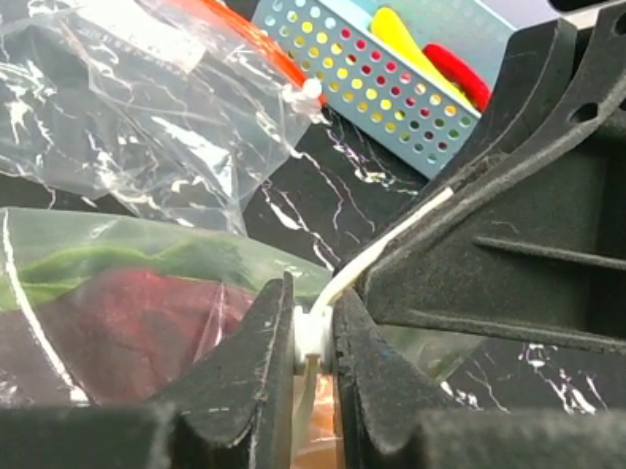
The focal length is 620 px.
Looking through the camera, the point at [618, 152] is about 6.7 inches away.
distance from the point at [542, 144] to the point at [92, 202] is roughly 11.3 inches
When the point at [156, 70] and the point at [542, 144] are compared by distance to the camera, the closer is the point at [542, 144].
In camera coordinates, the point at [390, 178] has a depth of 20.7 inches.
Looking through the camera, the point at [376, 13] is about 25.5 inches away.
